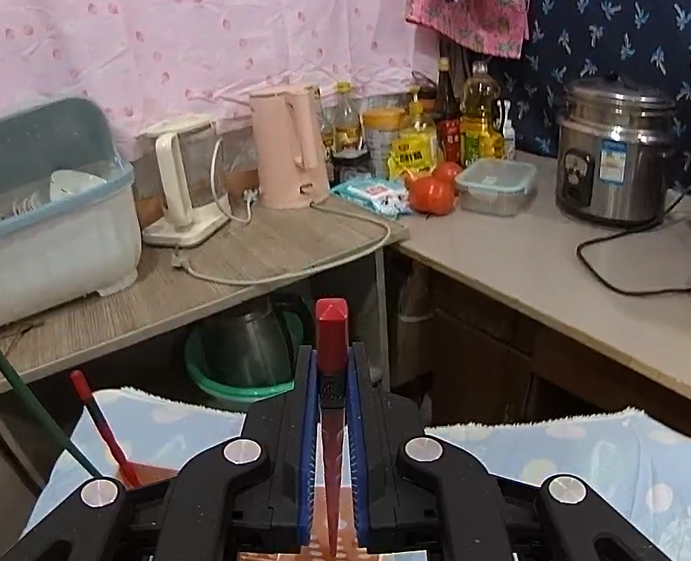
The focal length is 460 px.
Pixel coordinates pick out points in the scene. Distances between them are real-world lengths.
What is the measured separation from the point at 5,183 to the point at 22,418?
1.405 feet

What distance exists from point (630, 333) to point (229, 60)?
0.899 m

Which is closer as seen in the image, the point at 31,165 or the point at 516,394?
the point at 31,165

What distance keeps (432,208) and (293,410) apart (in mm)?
850

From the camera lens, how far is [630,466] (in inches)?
14.31

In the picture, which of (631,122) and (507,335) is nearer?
(631,122)

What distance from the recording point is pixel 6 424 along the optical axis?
0.569 meters

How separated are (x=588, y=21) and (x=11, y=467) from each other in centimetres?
151.1

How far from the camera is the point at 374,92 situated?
114.4cm

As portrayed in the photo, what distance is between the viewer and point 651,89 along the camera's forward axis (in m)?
0.680

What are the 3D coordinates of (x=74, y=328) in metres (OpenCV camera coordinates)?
(-0.404, 0.079, 0.609)

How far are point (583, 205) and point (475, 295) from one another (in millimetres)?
275

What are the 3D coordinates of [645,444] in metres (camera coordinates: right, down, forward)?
(0.305, 0.172, 0.380)

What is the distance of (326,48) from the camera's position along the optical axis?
101.2 centimetres

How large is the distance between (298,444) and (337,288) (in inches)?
35.71

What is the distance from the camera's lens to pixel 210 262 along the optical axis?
763 mm

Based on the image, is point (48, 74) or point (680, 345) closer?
point (680, 345)

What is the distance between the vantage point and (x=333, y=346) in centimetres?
10.9

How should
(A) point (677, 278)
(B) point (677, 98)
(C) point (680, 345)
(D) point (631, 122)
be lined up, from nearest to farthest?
(C) point (680, 345) → (A) point (677, 278) → (D) point (631, 122) → (B) point (677, 98)

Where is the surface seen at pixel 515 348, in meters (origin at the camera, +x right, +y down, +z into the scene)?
(0.322, 0.133, 0.836)

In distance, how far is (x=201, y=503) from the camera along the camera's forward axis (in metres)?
0.062

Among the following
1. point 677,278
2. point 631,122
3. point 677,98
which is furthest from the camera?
point 677,98

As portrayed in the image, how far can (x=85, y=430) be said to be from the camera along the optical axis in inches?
19.08
